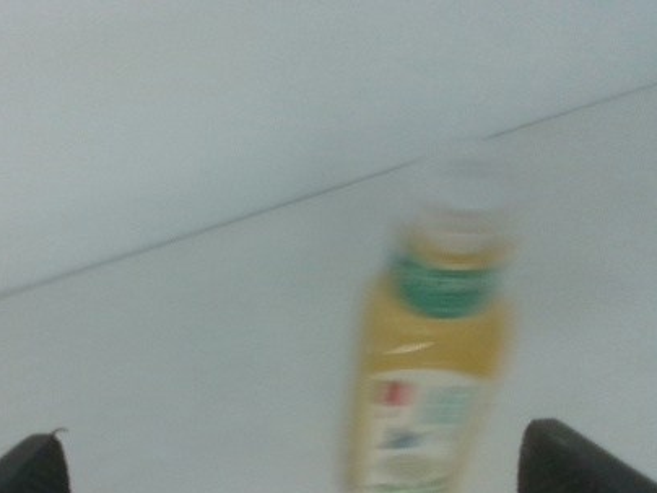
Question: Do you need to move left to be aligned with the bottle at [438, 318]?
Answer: No

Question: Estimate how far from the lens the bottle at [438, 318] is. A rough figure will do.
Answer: 276 mm

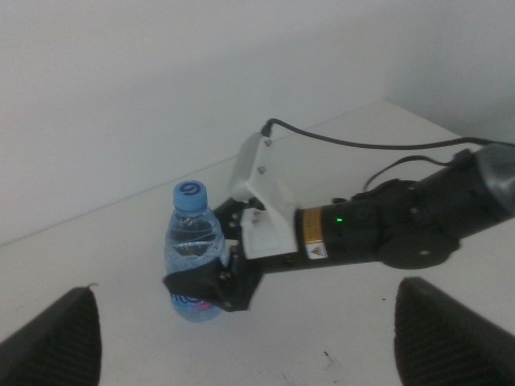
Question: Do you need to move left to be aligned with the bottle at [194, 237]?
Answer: Yes

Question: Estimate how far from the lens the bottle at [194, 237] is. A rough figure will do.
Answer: 451 mm

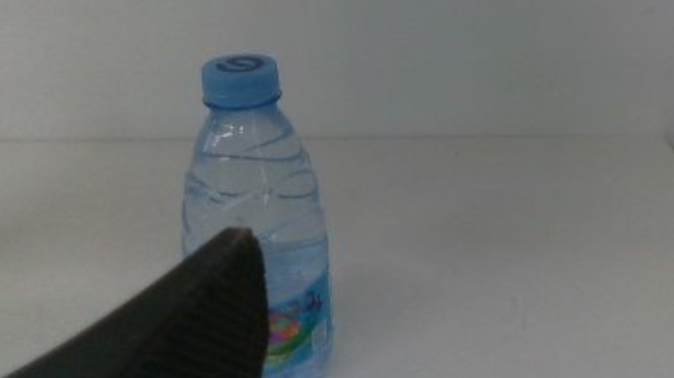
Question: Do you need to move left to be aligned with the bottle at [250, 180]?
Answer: Yes

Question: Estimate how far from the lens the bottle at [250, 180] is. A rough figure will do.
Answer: 324 mm

